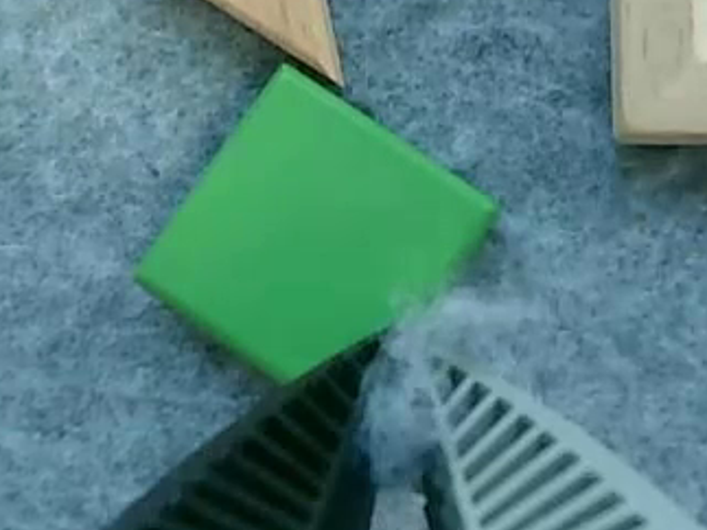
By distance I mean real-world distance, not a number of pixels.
How far apart, point to point, are pixel column 419, row 128 and pixel column 677, row 373? Around 1.9 inches, point to point.
What is the distance between pixel column 493, row 255 and pixel column 191, row 445, measured point to point? Roughly 2.0 inches in a straight line.
How much is the distance from pixel column 130, row 250 to pixel column 541, row 226? 2.3 inches
What is the depth value of pixel column 491, row 191? I'd say 5.4 inches.
Checking: how far is pixel column 191, row 445 from my camera right now? About 5.6 inches.
Give me the depth of pixel column 541, row 226. Roughly 5.3 inches.
